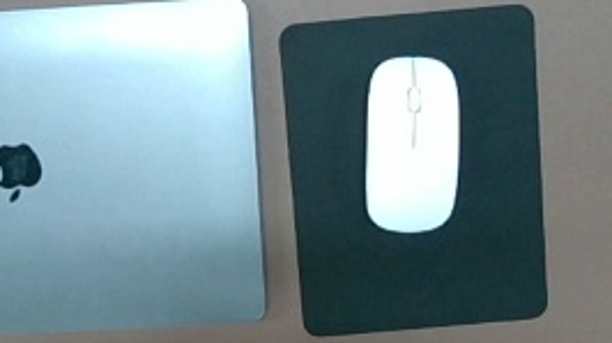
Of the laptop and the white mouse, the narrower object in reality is the white mouse.
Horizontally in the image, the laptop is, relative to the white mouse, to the left.
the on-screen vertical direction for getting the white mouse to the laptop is down
